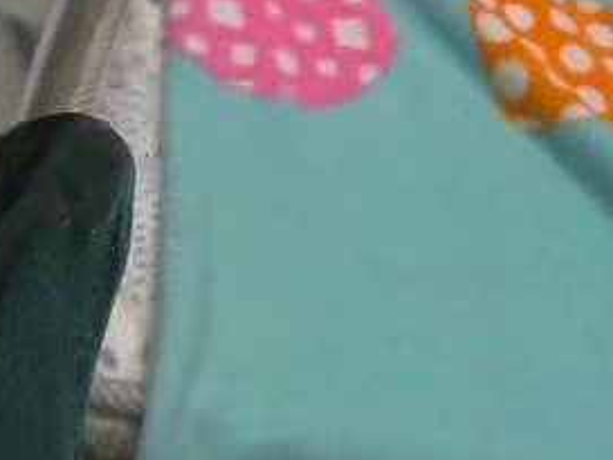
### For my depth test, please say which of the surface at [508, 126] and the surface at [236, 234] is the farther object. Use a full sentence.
Between the surface at [508, 126] and the surface at [236, 234], the more distant from the lens is the surface at [508, 126].

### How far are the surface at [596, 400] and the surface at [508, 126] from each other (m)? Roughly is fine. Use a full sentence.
The segment joining the surface at [596, 400] and the surface at [508, 126] has a length of 0.14 meters.

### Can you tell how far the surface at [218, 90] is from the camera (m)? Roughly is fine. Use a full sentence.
The surface at [218, 90] sits 0.39 meters from the camera.

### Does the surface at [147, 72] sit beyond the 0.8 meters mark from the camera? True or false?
False.

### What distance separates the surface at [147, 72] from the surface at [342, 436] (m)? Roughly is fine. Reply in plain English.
Straight-line distance, the surface at [147, 72] to the surface at [342, 436]: 0.17 meters.

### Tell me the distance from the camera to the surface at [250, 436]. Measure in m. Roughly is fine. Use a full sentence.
From where the picture was taken, the surface at [250, 436] is about 0.31 meters away.

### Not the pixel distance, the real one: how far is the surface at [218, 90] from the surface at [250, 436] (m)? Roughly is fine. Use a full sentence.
The surface at [218, 90] and the surface at [250, 436] are 0.15 meters apart.

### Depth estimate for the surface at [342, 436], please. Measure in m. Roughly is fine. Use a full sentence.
The z-distance from the camera to the surface at [342, 436] is 0.32 meters.

